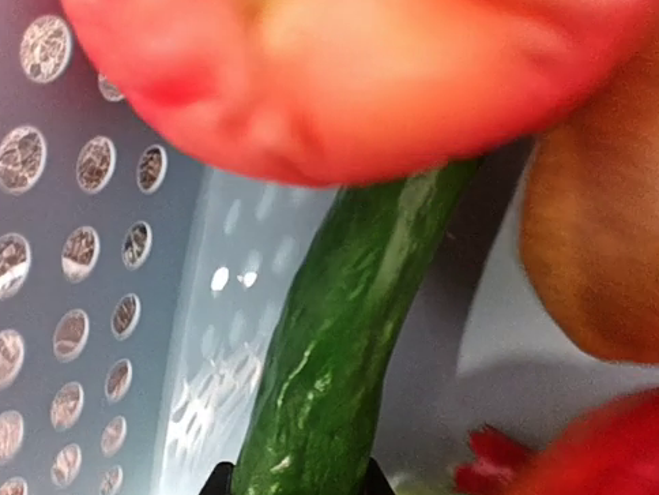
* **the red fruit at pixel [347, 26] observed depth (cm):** 4
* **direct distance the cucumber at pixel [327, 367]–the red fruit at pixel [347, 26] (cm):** 5
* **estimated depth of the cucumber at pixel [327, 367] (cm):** 7
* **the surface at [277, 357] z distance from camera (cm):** 7
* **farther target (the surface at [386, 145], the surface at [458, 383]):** surface at [458, 383]
